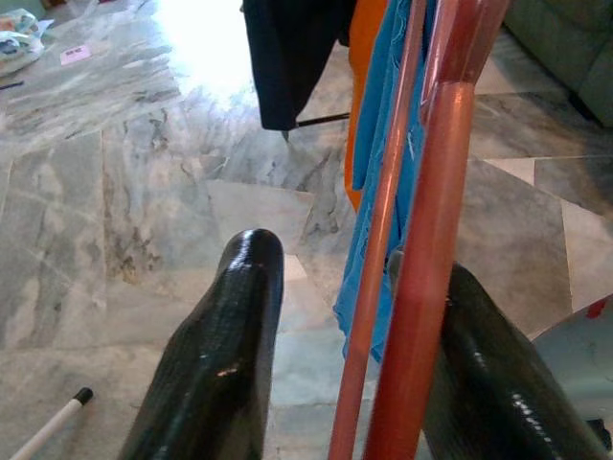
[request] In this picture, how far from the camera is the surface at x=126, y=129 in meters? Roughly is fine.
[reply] Approx. 1.36 m
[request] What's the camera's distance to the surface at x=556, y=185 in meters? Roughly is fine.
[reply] Approx. 1.00 m
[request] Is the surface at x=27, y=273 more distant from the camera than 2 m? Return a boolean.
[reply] False
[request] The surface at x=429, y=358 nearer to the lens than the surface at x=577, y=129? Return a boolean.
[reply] True
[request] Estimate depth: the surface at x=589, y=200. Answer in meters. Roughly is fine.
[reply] Approx. 0.97 m
